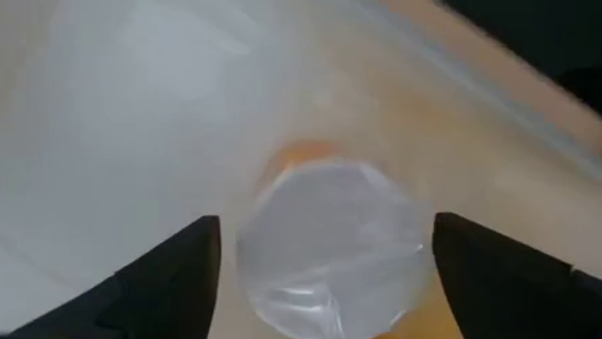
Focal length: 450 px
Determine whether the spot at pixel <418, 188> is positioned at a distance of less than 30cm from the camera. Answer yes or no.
yes
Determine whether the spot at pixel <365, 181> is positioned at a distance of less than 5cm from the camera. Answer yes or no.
no
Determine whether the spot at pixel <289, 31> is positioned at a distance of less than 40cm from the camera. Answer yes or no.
yes
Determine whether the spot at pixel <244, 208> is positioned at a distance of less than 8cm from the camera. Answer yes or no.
no
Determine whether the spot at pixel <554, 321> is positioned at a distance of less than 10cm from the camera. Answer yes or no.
yes
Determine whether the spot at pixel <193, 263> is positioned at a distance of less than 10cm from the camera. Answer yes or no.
yes
